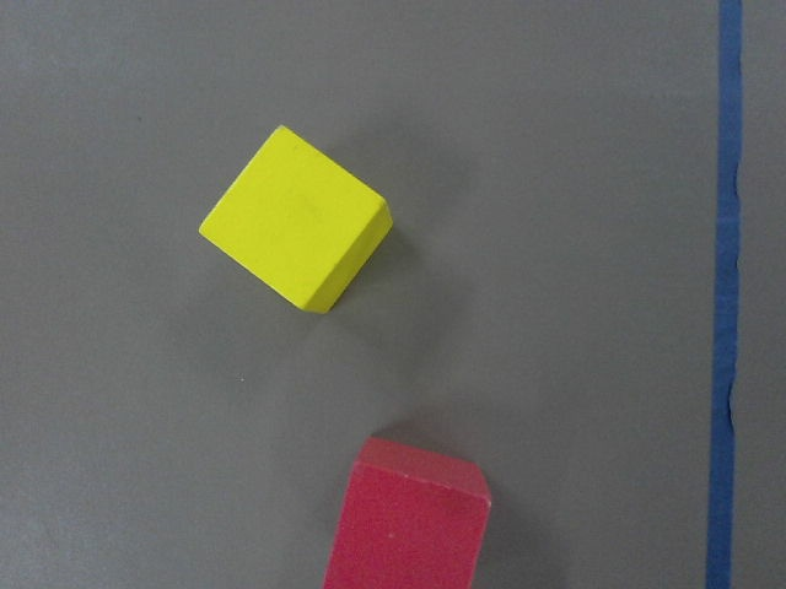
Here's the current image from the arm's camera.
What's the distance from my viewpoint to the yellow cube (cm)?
21.0 centimetres.
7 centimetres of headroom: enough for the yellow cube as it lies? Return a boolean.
True
